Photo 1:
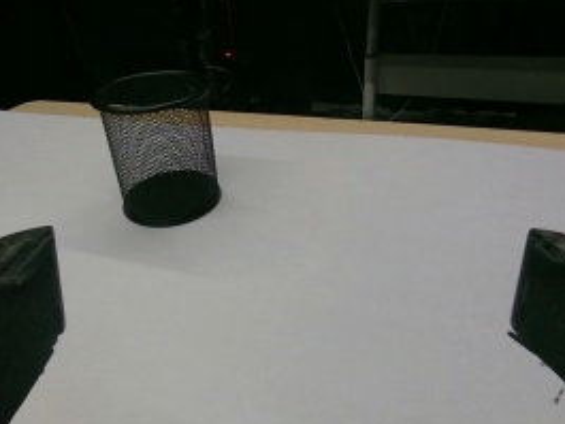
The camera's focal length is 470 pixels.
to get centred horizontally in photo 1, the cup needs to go right.
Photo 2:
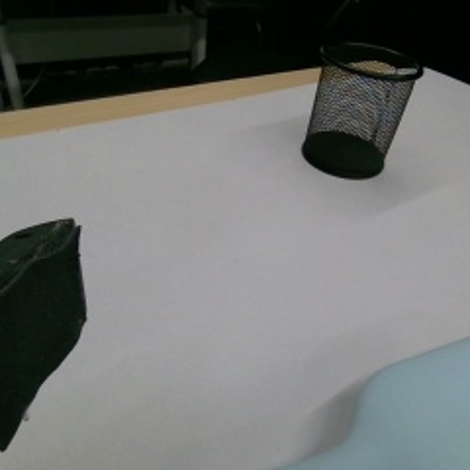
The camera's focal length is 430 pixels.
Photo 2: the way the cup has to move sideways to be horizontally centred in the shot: left.
